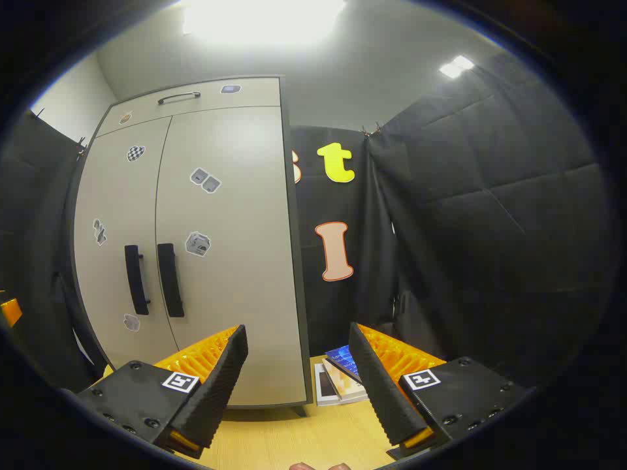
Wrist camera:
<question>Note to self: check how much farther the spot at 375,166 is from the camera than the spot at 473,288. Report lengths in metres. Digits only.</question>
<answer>0.519</answer>
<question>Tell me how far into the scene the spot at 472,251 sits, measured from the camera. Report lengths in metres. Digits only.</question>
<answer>0.589</answer>
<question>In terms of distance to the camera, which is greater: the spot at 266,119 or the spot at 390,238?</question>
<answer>spot at 390,238</answer>
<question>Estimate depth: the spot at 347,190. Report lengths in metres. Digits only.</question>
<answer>1.074</answer>
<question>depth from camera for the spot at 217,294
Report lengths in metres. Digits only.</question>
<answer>0.322</answer>
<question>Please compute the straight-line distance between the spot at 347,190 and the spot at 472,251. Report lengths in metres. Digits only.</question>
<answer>0.705</answer>
